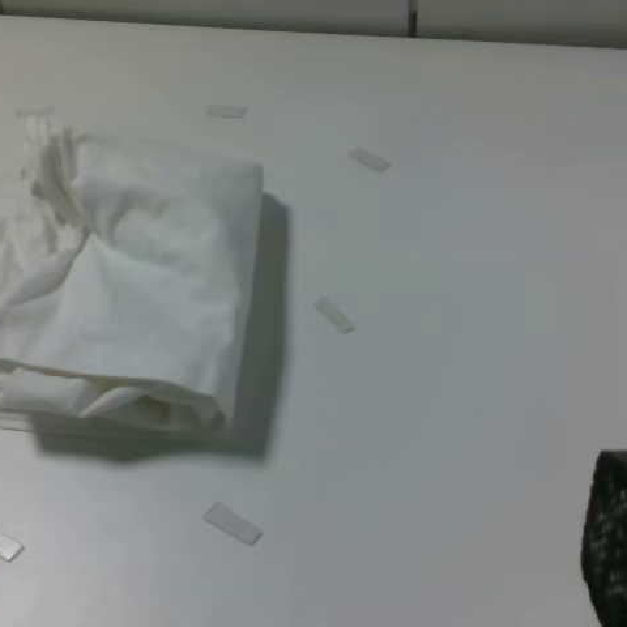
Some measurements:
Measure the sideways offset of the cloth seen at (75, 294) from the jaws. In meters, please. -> My estimate is 0.104 meters left.
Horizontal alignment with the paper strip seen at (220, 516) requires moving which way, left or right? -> The answer is left.
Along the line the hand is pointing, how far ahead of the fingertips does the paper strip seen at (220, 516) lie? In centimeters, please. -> 22.6 centimeters or so.
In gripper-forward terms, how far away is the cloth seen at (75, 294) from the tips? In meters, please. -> Something like 0.325 meters.
